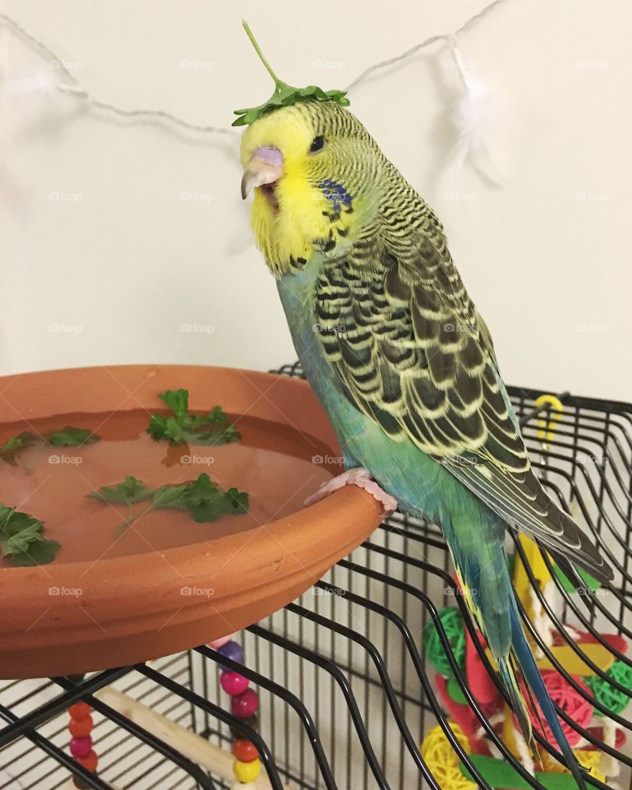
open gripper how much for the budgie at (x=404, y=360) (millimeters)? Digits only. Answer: 43
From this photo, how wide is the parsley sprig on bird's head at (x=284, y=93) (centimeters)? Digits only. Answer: 2.7
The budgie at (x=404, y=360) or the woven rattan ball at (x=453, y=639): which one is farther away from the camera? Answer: woven rattan ball
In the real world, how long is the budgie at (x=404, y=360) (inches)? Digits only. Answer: 7.7
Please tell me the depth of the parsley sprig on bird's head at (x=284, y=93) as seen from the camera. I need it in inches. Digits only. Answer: 8.8
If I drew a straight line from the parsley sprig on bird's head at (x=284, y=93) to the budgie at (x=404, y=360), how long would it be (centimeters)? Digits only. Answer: 7.0
